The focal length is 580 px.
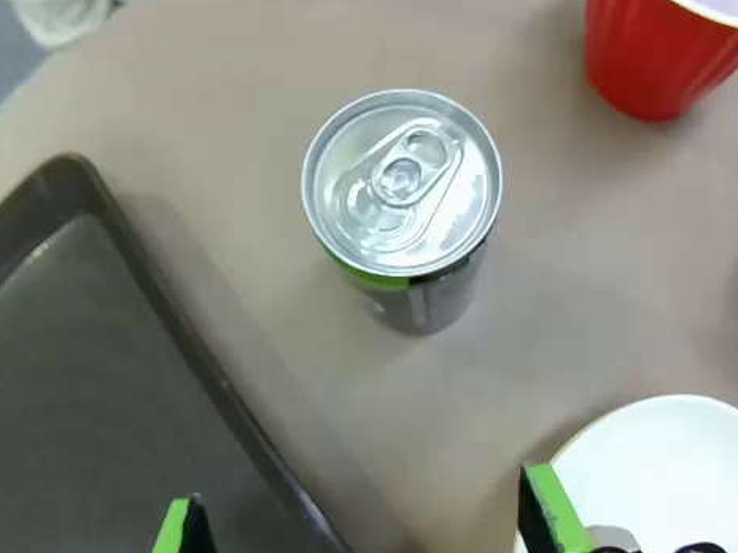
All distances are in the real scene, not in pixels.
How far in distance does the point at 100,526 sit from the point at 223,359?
3.64 inches

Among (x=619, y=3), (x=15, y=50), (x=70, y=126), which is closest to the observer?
(x=619, y=3)

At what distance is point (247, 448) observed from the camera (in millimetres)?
222

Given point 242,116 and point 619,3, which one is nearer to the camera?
point 619,3

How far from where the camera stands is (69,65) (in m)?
0.27

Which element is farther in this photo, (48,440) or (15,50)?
(15,50)

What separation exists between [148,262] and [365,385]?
10.3 cm

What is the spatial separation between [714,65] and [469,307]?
0.15 meters

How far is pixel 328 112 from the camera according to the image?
0.26m

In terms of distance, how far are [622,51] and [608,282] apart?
0.334 feet

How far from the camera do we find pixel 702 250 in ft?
0.82

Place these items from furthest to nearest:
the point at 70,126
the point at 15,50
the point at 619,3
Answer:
the point at 15,50
the point at 70,126
the point at 619,3

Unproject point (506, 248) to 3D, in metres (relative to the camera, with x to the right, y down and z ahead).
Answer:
(0.060, -0.012, 0.248)

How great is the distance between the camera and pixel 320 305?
23.9 centimetres

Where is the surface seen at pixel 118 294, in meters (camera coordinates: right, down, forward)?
(-0.110, 0.008, 0.237)

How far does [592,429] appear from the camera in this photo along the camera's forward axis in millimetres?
214

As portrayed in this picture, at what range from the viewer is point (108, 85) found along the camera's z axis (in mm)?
261

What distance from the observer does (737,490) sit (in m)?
0.21

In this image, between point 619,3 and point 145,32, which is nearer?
point 619,3

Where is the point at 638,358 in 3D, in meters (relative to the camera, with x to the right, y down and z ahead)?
(0.121, 0.036, 0.239)

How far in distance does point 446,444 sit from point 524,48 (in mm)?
195

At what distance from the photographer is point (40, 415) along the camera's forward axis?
0.22 meters

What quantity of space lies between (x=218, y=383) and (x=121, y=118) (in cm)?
13.9
